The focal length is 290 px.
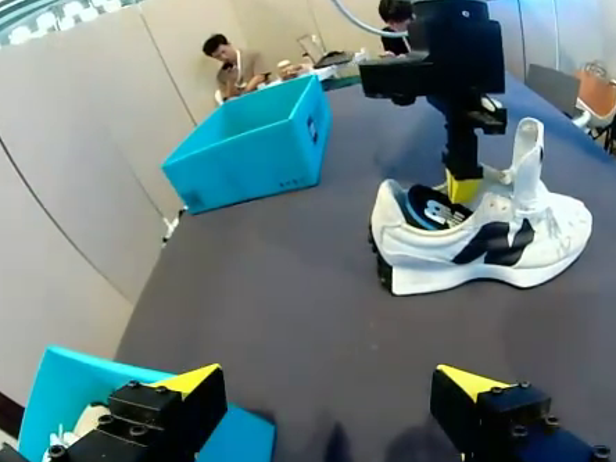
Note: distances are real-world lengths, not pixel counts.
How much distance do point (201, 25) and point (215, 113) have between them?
2.08 meters

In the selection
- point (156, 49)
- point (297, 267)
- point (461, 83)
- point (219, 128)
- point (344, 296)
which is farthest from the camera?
point (156, 49)

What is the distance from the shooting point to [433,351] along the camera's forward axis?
25.7 cm

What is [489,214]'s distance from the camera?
23.6 centimetres

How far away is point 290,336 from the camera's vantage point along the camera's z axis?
1.076 ft

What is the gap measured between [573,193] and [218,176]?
641 millimetres

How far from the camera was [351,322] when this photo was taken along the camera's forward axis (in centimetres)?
31.5

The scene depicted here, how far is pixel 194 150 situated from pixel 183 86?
204.2cm

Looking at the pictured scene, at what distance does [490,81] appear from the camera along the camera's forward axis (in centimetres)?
16.8

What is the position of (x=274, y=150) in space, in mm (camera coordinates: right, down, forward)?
(-61, -142, 502)

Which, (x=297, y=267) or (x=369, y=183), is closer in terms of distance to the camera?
(x=297, y=267)

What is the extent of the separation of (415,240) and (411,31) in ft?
0.64

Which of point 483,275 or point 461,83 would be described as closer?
point 461,83

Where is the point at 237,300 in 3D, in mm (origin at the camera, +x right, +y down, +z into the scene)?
(-100, 96, 398)

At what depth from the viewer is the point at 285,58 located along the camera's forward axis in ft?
7.54

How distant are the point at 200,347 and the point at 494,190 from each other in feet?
1.35

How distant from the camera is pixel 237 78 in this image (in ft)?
7.12

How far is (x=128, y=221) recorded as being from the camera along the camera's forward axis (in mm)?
1633

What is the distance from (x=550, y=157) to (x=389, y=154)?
12.90 inches

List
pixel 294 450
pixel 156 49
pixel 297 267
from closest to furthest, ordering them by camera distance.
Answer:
pixel 294 450
pixel 297 267
pixel 156 49

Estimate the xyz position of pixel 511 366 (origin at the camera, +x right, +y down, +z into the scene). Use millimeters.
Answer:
(195, 128, 211)

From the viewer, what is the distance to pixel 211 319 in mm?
387
